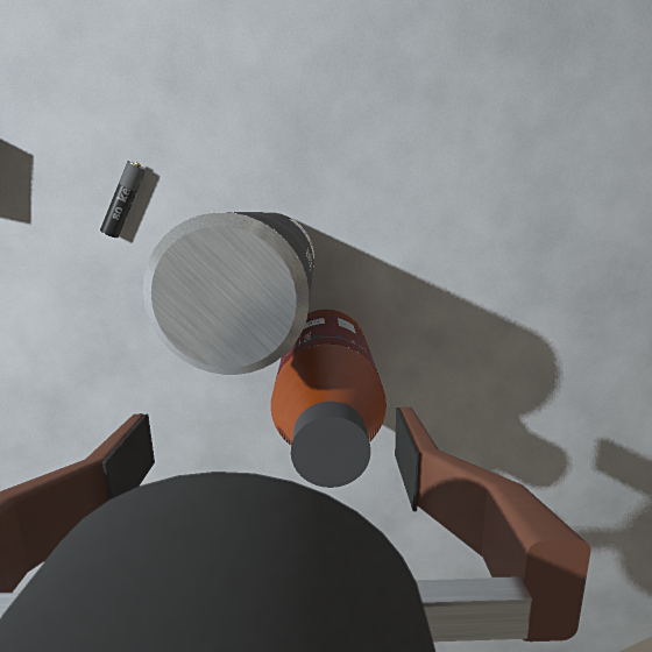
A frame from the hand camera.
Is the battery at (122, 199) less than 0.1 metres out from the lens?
No.
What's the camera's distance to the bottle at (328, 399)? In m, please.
0.168
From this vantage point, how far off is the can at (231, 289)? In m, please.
0.130
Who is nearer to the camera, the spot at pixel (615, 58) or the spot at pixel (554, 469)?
spot at pixel (615, 58)
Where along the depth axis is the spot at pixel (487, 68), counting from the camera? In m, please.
0.234
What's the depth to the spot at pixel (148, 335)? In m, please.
0.272
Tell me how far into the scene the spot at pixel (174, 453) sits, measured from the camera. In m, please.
0.295
